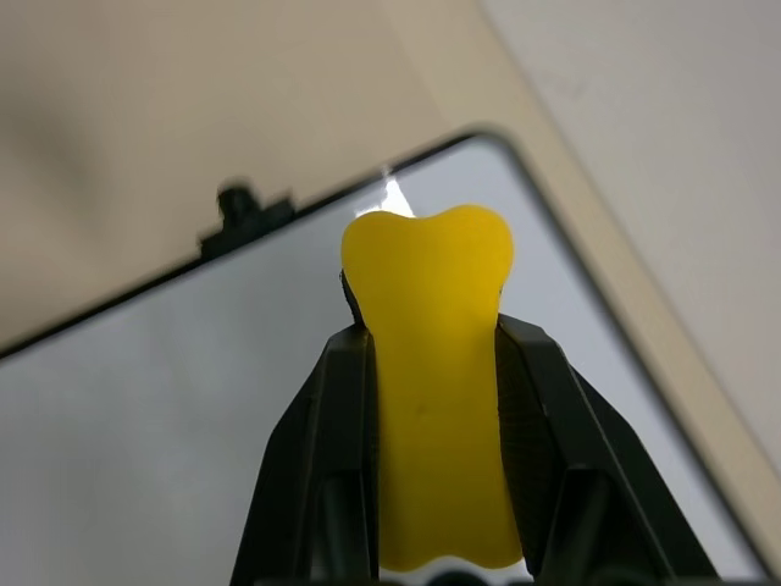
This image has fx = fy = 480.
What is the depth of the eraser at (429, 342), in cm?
8.9
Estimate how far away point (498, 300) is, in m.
0.094
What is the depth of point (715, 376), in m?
0.157
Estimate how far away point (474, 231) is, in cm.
9.7
